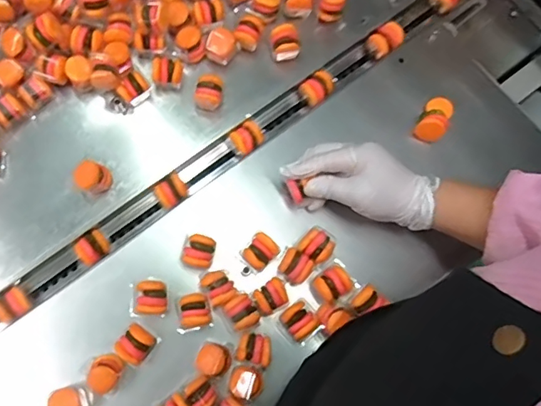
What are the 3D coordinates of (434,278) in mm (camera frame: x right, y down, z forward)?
(165, 77, 516)

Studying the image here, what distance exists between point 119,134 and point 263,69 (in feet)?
0.60

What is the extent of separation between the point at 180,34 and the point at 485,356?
435 mm

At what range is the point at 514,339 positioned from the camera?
0.25 metres

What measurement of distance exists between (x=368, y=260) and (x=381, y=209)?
5.8 centimetres

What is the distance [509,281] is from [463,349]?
0.153 ft

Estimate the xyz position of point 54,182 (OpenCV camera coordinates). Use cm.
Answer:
(-24.4, -2.4, 54.1)

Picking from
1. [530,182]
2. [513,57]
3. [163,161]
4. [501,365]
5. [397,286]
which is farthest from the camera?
[513,57]

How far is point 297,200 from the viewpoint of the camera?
50.3 cm

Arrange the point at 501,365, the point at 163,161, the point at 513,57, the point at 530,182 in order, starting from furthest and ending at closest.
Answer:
the point at 513,57 → the point at 163,161 → the point at 530,182 → the point at 501,365

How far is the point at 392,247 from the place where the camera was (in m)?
0.53

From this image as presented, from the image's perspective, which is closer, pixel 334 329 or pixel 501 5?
pixel 334 329

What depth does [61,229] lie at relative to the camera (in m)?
0.50

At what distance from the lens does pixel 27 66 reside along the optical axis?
511 mm

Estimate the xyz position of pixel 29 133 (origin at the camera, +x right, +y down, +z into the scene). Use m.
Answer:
(-0.265, -0.077, 0.525)

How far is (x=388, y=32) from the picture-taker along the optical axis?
1.938 feet

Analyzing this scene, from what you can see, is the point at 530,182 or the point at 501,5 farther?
the point at 501,5

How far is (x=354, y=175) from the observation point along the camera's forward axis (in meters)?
0.49

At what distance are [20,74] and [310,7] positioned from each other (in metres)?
0.32

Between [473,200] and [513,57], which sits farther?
[513,57]

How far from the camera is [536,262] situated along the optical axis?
0.28m

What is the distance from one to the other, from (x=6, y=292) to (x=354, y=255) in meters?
0.35

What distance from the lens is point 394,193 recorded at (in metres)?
0.48
